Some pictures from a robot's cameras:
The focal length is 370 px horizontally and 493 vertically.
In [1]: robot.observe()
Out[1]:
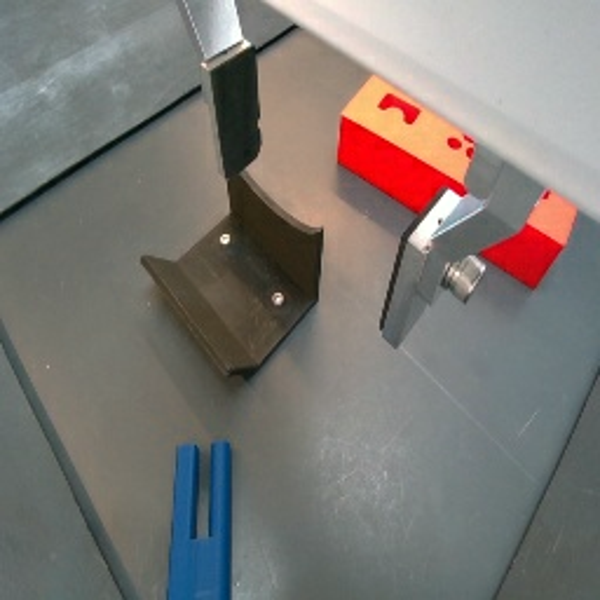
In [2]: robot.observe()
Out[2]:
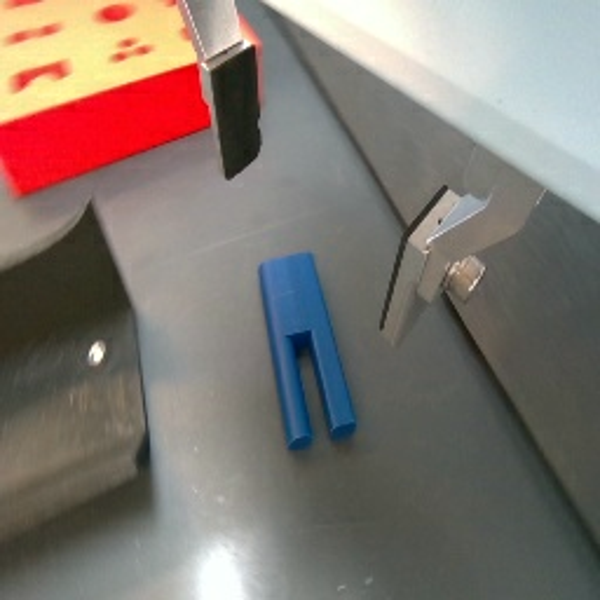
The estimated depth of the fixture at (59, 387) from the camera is 21.6cm.
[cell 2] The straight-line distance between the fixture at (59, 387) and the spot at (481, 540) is 24.3cm.
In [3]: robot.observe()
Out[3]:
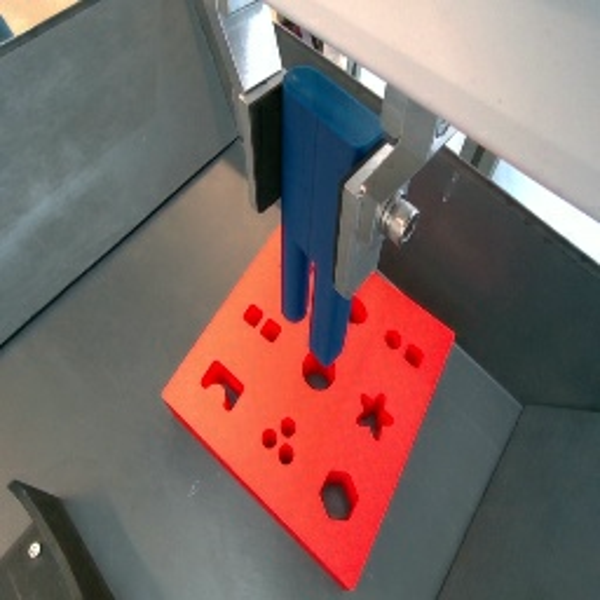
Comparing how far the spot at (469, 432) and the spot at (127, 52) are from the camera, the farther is the spot at (127, 52).
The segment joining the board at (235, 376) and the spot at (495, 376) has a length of 31.0cm.
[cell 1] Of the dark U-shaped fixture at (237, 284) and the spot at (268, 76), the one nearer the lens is the dark U-shaped fixture at (237, 284).
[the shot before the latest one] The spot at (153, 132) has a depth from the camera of 33.4cm.
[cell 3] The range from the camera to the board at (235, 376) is 38.4cm.
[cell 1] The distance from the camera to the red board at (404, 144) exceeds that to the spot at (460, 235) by 26.8cm.
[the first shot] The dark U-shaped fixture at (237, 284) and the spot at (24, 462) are 19.0cm apart.
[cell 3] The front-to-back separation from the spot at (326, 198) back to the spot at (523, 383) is 28.4cm.
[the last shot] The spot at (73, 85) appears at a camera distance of 46.7cm.
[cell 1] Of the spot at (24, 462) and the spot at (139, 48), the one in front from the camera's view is the spot at (24, 462).
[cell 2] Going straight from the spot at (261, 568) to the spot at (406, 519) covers 7.7cm.
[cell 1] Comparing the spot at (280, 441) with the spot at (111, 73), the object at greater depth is the spot at (111, 73).
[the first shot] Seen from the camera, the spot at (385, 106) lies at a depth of 40.8cm.
